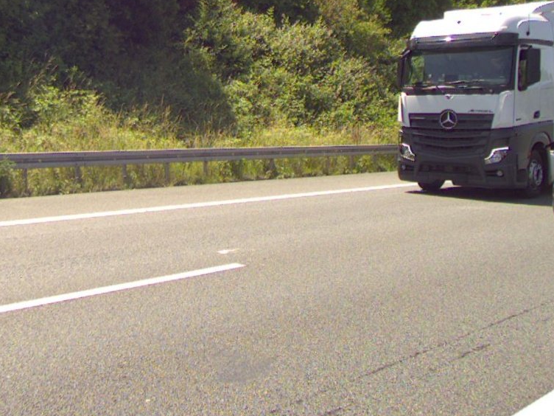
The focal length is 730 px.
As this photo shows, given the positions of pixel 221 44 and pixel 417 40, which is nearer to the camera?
pixel 417 40

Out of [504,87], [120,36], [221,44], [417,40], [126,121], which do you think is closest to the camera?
[504,87]

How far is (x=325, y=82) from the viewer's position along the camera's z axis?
1190 inches

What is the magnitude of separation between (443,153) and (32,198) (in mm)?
8621

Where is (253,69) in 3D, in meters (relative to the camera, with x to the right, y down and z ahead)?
(-0.85, -4.90, 27.22)

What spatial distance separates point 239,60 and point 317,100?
3.26 metres

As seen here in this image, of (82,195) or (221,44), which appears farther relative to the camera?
(221,44)

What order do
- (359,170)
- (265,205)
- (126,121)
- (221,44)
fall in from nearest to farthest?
1. (265,205)
2. (126,121)
3. (359,170)
4. (221,44)

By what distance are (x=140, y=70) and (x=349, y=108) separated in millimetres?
8978

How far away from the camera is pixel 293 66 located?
2956cm

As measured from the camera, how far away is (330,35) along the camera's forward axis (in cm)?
3191

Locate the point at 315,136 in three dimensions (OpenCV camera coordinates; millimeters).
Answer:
(1181, -2197, 24138)

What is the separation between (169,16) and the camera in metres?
26.4

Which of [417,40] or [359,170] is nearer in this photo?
[417,40]

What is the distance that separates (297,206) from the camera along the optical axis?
1300 cm

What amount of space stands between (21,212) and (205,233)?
10.6 feet

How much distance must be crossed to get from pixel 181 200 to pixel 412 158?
5.79 meters

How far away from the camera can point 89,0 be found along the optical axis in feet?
72.7

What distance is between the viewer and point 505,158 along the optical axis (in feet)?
50.8

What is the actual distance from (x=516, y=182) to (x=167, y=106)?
1106 cm

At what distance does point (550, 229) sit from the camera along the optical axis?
447 inches

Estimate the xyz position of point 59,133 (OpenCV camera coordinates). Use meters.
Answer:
(-4.78, -1.54, 15.64)

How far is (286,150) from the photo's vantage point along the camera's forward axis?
20.7 meters
